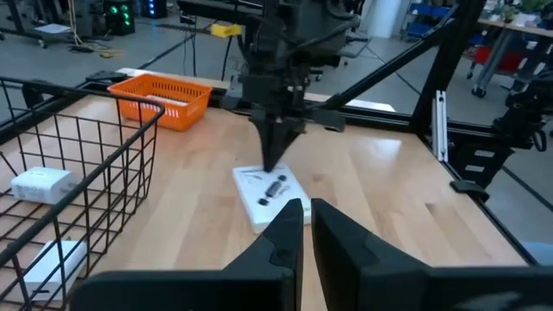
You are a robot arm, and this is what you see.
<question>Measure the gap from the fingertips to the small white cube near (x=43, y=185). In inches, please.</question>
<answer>Approx. 12.9 in.</answer>
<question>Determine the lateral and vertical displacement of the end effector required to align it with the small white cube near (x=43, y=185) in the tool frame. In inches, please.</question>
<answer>Left: 10.5 in, down: 2.9 in.</answer>
